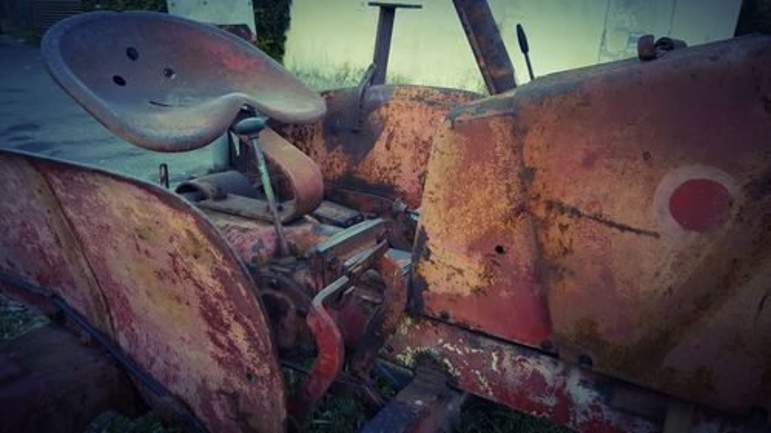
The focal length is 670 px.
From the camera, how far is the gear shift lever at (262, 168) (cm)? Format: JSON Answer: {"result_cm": 113.9}
